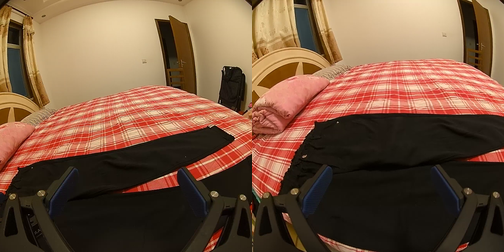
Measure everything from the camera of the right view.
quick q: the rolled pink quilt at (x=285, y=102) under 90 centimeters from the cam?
yes
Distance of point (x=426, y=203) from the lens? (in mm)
155 millimeters
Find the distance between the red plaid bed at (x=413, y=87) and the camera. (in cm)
52.9 centimeters
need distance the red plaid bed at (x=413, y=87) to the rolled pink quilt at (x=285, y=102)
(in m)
0.625 meters
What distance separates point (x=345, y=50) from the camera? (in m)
1.718 meters
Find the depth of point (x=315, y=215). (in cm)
15.5 centimeters
